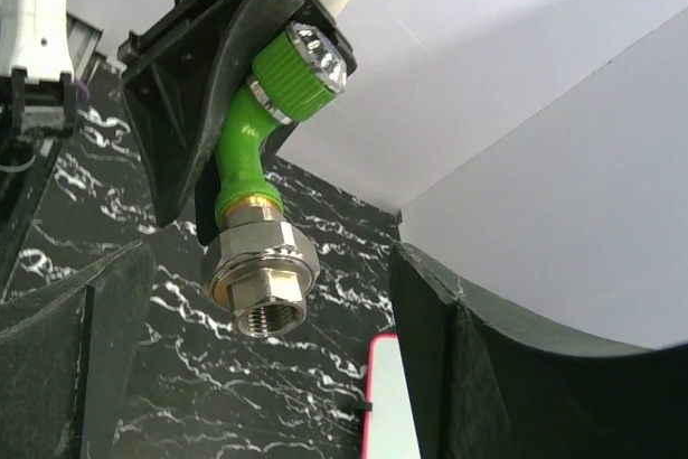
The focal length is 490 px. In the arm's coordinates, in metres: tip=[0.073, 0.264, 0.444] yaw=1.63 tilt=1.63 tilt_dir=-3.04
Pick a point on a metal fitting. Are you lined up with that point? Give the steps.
Metal fitting: pixel (262, 260)
Where the gripper would land, going straight down: (235, 280)
Error right in the picture ≈ 0.004 m
Error up in the picture ≈ 0.006 m
Picture right, in the arm's axes = (cos(yaw), sin(yaw)) = (cos(1.63), sin(1.63)) = (-0.059, 0.998)
Picture up, in the arm's axes = (-sin(yaw), cos(yaw)) = (-0.998, -0.059)
Move = error right × picture right + error up × picture up = 0.004 × (-0.059, 0.998) + 0.006 × (-0.998, -0.059) = (-0.006, 0.004) m
Goal = tip + move = (0.073, 0.264) + (-0.006, 0.004) = (0.067, 0.268) m
Distance to move = √((-0.006)² + 0.004²) = 0.007 m
Lined up (within 0.02 m)? 0.007 < 0.02, so yes
